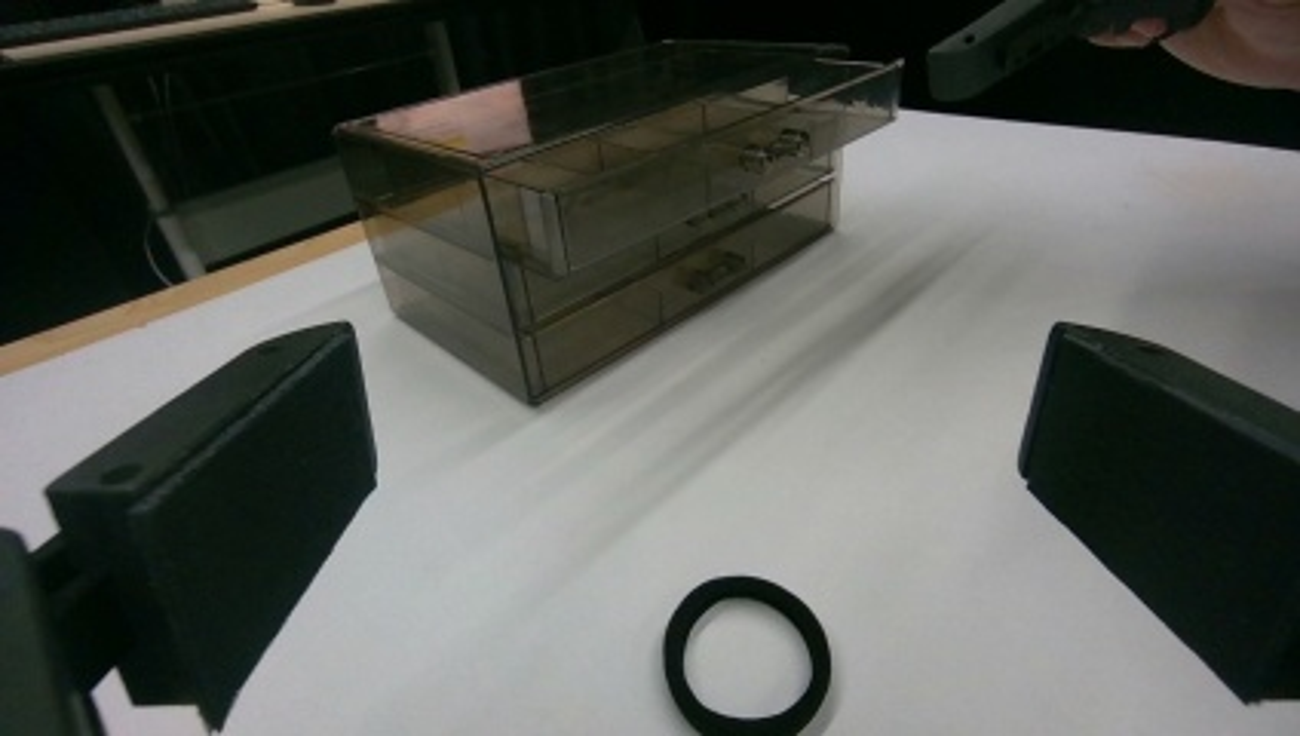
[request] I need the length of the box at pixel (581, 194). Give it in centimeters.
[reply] 26.3 centimeters
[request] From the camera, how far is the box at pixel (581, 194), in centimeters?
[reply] 26.4 centimeters
